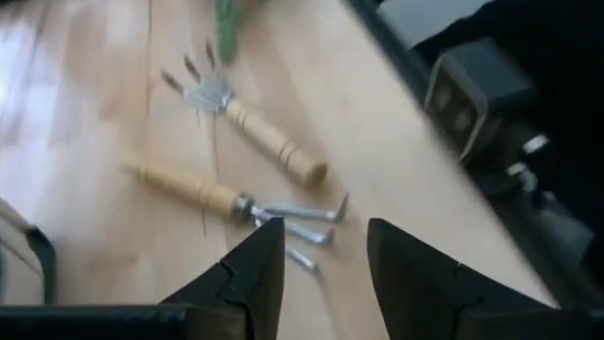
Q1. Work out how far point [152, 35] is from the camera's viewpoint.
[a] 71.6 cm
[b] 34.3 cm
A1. b

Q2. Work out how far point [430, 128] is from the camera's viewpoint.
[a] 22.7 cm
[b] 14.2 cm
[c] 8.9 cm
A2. a

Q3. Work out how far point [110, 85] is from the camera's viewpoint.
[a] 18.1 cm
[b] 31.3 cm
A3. b

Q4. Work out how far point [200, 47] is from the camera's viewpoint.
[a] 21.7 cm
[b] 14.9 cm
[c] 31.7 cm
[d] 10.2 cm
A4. c

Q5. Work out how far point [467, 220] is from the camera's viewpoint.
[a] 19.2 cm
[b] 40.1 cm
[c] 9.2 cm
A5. a

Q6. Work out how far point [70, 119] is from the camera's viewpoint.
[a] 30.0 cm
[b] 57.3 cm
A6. a

